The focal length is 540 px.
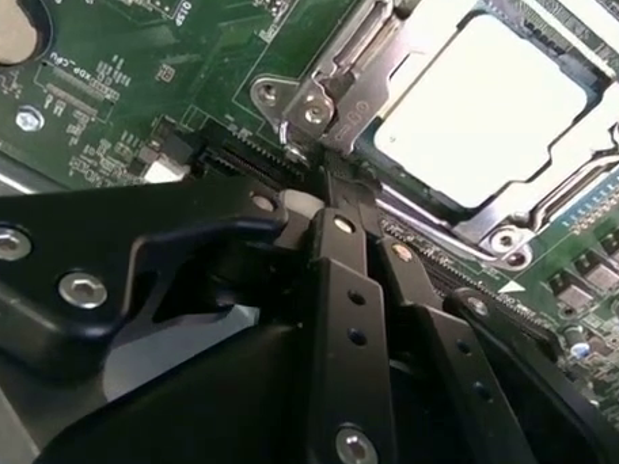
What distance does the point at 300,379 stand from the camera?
74mm

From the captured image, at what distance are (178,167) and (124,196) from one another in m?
0.051

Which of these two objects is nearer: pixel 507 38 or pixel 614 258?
pixel 507 38

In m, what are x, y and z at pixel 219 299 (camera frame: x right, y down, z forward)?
(-0.018, 0.013, 0.107)

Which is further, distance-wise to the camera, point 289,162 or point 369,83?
point 289,162

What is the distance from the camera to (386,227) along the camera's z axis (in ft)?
0.547

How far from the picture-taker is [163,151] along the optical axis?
13.7cm

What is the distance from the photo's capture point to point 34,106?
0.150 m

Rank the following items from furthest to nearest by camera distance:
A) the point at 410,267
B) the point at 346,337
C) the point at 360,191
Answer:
the point at 360,191 → the point at 410,267 → the point at 346,337

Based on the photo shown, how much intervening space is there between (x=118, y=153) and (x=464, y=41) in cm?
10.0

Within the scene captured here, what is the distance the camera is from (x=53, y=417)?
6.5 centimetres

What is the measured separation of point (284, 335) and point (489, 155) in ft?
0.283

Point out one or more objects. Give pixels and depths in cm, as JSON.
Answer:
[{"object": "silver cpu cover", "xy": [378, 37], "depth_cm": 12.9}, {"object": "coin battery", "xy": [2, 23], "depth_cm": 13.0}, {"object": "hinge bracket", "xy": [303, 103], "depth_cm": 13.9}]

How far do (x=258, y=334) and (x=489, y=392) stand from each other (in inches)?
1.47

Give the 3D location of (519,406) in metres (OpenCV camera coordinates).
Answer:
(0.039, 0.032, 0.101)

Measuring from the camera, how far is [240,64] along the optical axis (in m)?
0.140

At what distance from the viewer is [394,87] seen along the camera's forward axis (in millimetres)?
134

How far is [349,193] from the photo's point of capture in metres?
0.139
